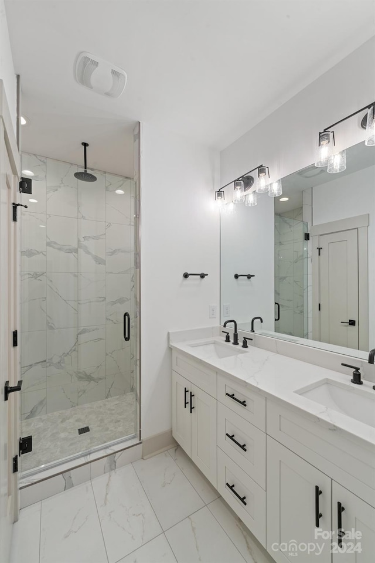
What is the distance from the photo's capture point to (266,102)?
1.69 metres

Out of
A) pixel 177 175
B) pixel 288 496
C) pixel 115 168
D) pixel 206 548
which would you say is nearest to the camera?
pixel 288 496

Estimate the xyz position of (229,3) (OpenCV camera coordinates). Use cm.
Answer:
(19, -127, 108)

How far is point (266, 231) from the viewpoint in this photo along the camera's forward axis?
1958 millimetres

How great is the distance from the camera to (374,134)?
3.91 ft

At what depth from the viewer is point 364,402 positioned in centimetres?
110

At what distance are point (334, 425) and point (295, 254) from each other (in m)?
1.13

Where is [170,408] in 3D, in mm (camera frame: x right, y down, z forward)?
(-146, 1070, 1997)

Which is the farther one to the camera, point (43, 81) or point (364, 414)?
point (43, 81)

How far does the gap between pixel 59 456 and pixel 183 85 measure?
272 centimetres

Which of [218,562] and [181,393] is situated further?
[181,393]

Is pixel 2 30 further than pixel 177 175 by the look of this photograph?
No

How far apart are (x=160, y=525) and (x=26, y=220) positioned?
263 centimetres

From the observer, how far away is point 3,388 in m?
0.96

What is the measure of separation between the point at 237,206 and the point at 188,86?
3.18 feet

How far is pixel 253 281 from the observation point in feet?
6.85

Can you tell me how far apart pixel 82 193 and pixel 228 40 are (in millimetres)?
1950

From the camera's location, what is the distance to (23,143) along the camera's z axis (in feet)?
6.91

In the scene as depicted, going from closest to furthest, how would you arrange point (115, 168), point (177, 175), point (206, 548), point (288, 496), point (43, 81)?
point (288, 496)
point (206, 548)
point (43, 81)
point (177, 175)
point (115, 168)

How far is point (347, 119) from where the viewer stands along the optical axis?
1.32m

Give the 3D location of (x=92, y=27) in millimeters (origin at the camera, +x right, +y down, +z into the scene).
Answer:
(-471, -1261, 1179)

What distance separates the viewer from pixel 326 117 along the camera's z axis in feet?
4.71

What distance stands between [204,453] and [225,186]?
7.07 feet
